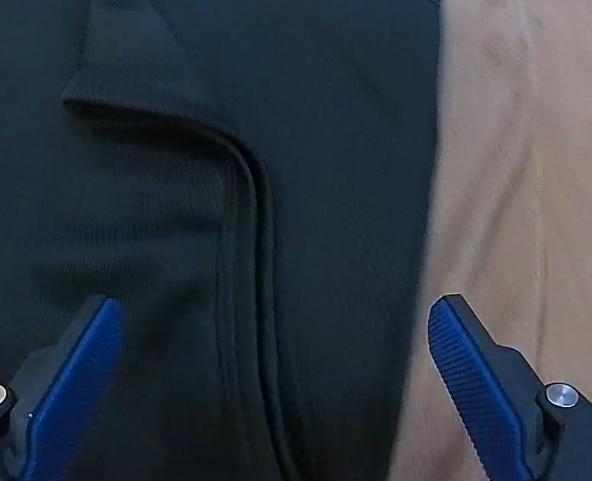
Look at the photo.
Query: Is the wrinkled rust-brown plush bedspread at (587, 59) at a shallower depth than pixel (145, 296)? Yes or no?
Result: No
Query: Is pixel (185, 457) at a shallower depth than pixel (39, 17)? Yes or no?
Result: Yes
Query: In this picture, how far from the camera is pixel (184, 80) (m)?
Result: 0.165
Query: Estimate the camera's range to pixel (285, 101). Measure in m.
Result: 0.169
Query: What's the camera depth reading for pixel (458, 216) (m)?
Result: 0.167
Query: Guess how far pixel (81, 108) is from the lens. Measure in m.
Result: 0.166
